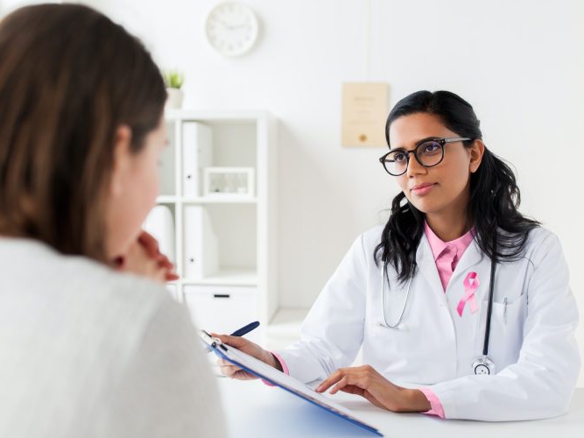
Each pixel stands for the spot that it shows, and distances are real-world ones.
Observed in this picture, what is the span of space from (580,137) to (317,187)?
47.4 inches

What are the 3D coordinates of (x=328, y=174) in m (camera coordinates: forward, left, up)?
(2.96, -0.18, 0.21)

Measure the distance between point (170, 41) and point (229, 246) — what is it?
1.03 m

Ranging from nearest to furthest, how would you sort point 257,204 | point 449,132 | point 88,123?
point 88,123, point 449,132, point 257,204

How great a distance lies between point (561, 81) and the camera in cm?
279

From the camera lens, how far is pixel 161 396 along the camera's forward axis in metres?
0.53

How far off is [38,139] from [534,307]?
4.21ft

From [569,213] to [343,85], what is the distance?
1.18 meters

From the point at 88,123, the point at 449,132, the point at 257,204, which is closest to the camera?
the point at 88,123

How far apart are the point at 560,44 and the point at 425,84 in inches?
24.2

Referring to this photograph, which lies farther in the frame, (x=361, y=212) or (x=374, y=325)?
(x=361, y=212)

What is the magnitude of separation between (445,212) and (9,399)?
142 cm

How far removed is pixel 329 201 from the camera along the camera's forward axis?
9.76 feet

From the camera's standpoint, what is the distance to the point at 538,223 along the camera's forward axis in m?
1.67

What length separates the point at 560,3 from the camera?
278 centimetres

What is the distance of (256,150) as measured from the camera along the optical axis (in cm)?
301

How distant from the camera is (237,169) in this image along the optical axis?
277 cm

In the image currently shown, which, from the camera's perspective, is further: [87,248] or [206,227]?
[206,227]

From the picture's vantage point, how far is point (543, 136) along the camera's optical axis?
2814mm

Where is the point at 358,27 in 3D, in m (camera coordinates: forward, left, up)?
(2.89, -0.31, 0.89)

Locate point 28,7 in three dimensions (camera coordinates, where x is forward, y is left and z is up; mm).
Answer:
(611, 260, 208)

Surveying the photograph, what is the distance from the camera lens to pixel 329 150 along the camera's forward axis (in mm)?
2952

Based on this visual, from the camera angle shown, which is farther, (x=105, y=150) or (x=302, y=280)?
(x=302, y=280)
